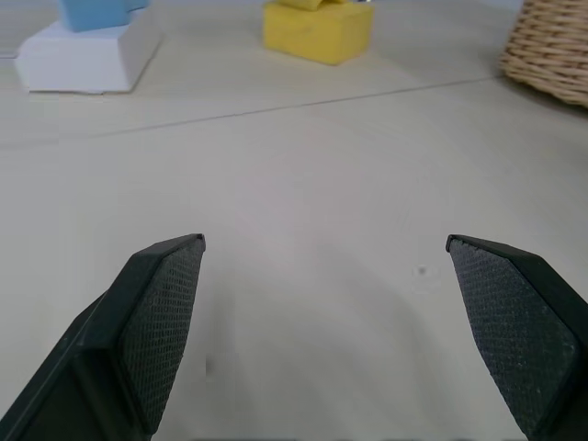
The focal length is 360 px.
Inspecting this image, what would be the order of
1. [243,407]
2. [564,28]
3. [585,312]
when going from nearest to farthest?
[585,312], [243,407], [564,28]

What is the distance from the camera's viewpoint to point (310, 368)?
5.34 inches

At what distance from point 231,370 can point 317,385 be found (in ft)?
0.103

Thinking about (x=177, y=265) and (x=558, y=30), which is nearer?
(x=177, y=265)

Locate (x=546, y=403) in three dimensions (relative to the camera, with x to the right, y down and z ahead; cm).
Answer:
(4.5, 3.2, 6.3)

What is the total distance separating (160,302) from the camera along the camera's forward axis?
0.073 metres

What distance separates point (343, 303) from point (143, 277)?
0.104m

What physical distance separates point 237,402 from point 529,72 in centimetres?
40.8

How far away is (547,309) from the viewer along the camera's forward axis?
0.211 ft

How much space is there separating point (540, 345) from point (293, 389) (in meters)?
0.087

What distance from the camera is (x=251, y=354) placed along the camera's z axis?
136mm

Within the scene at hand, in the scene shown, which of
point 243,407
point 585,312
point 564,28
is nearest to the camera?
point 585,312

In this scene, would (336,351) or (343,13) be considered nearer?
(336,351)

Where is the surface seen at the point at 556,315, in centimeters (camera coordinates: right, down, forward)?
(4.6, 1.6, 6.2)

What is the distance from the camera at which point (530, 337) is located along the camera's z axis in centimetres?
6.8

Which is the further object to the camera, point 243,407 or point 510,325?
point 243,407

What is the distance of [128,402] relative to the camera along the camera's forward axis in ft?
0.204

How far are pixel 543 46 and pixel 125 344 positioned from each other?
43.2 centimetres

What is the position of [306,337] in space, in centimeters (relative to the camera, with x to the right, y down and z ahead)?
(0.5, 4.6, 14.4)

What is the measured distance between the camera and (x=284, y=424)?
12.0 cm

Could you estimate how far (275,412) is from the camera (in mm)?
122

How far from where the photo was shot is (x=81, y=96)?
0.302 metres
